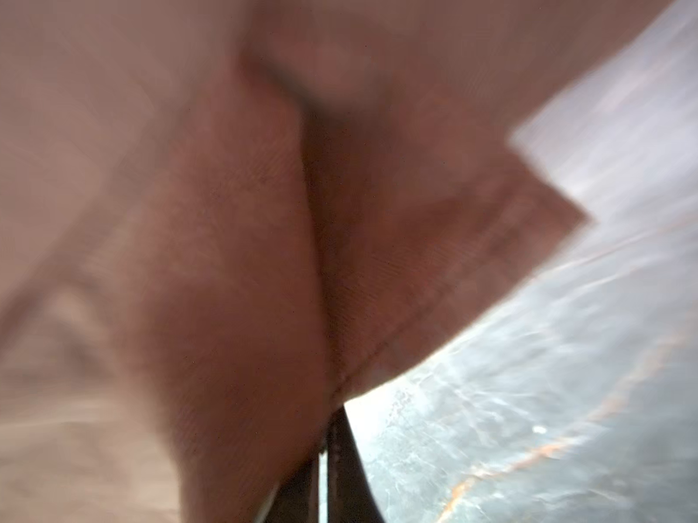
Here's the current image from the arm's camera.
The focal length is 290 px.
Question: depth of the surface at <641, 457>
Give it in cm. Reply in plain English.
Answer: In this image, the depth of the surface at <641, 457> is roughly 15.9 centimeters.

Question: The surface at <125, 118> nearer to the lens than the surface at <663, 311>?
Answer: yes

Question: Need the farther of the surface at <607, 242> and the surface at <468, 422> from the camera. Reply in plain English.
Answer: Comparing how far the surface at <607, 242> and the surface at <468, 422> are from the camera, the farther is the surface at <468, 422>.

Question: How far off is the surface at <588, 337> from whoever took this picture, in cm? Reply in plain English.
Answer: The camera sees the surface at <588, 337> at a depth of 13.6 centimeters.

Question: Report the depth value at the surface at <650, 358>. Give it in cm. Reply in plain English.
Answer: The camera is separated from the surface at <650, 358> by 13.9 centimeters.

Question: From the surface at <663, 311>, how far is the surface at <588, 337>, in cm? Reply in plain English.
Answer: The vector from the surface at <663, 311> to the surface at <588, 337> has a length of 2.6 centimeters.

